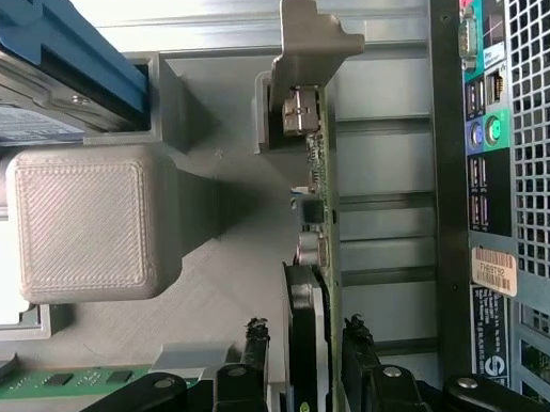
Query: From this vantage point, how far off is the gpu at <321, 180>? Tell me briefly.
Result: Around 0.142 m.
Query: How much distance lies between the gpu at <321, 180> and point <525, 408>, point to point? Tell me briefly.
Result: About 0.084 m apart.
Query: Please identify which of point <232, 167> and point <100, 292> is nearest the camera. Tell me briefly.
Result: Point <100, 292>, I think.
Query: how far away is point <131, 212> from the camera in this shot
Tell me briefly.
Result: 0.075 m, roughly.
